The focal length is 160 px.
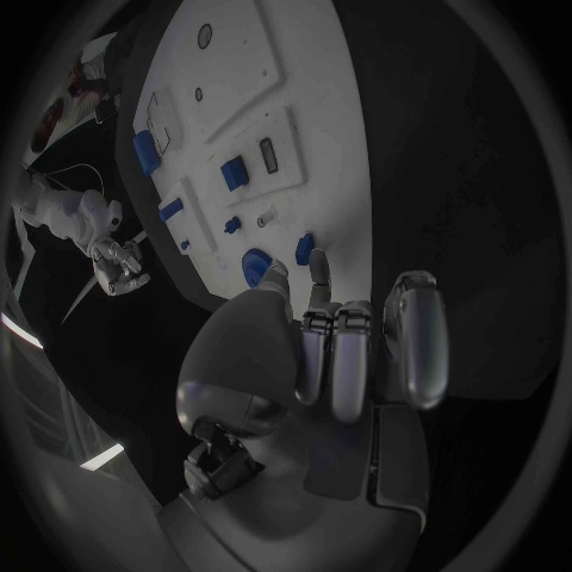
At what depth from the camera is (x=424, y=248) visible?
106 mm

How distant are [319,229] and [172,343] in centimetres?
113.0

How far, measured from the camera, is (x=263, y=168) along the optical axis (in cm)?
12.7

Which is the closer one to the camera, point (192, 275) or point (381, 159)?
point (381, 159)

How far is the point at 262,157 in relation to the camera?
0.399 feet

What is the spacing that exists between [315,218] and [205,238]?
0.182m

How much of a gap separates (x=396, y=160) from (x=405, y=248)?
0.198ft

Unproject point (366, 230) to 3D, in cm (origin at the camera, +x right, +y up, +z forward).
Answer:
(6.6, 3.8, 12.4)

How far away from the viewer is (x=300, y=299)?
8.57 inches

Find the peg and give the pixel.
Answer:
[305,249]

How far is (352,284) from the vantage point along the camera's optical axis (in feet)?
0.533

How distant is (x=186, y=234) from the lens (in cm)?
25.8

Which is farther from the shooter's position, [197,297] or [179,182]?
[197,297]

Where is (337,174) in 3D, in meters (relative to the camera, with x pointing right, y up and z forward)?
(0.038, 0.069, 0.110)

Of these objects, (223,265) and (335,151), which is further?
(223,265)

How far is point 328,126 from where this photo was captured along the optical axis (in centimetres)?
9.3

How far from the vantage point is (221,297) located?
38.2 centimetres

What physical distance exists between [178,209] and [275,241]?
0.557 feet
